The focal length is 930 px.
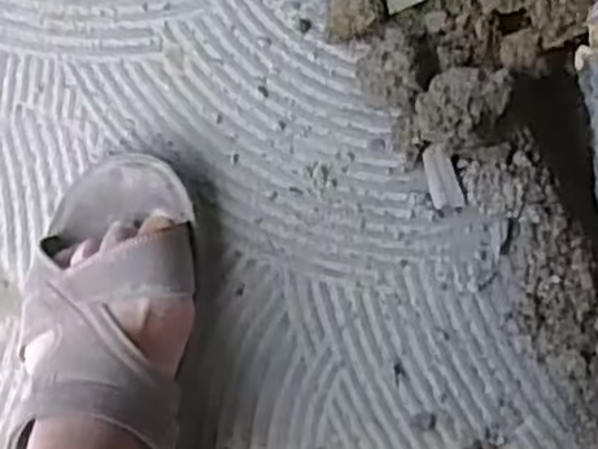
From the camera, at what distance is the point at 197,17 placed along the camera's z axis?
0.576 meters

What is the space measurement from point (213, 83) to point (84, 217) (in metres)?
0.114

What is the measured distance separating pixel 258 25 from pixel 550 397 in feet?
0.936

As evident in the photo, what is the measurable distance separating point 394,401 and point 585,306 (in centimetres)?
12.8

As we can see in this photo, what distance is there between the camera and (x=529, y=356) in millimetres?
546

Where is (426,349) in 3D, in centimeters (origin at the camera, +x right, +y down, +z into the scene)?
(7.7, 7.6, 56.2)

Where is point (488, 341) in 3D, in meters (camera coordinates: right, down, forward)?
(0.113, 0.070, 0.552)

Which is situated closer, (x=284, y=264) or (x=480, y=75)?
(x=480, y=75)

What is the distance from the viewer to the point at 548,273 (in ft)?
1.772

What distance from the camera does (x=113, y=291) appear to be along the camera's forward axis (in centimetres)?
55.0

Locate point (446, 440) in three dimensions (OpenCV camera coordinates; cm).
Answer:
(8.9, 13.0, 56.0)

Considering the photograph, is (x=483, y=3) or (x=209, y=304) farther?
(x=209, y=304)

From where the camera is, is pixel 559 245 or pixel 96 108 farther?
pixel 96 108

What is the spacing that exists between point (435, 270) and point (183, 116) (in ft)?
0.601

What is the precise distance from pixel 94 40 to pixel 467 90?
0.790 feet

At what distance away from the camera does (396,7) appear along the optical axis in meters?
0.537

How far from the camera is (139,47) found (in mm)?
586

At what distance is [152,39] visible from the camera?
0.584 meters

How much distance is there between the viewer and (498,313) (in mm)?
549

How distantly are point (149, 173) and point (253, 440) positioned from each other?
0.177 m

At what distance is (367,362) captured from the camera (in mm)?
568
